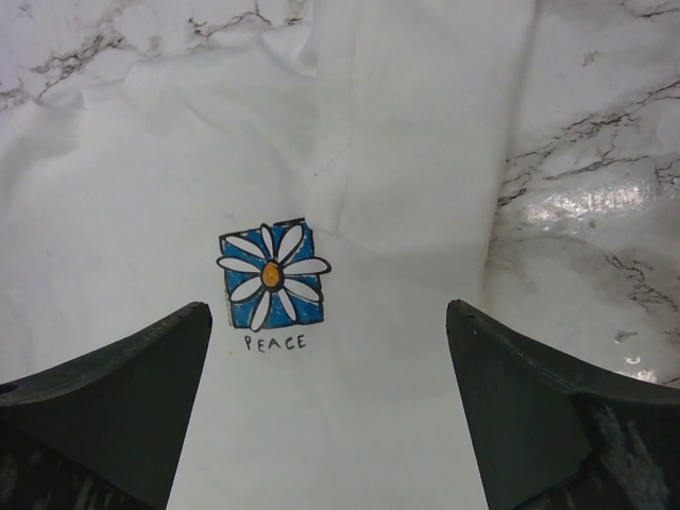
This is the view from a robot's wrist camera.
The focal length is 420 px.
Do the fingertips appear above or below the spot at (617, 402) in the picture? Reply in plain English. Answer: In the picture, the fingertips are above the spot at (617, 402).
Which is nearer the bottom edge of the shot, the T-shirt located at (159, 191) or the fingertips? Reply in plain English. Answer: The fingertips are nearer the bottom of the shot than the T-shirt located at (159, 191).
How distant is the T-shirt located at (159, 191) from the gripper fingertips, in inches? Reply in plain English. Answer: About 8.4 in from the T-shirt located at (159, 191).
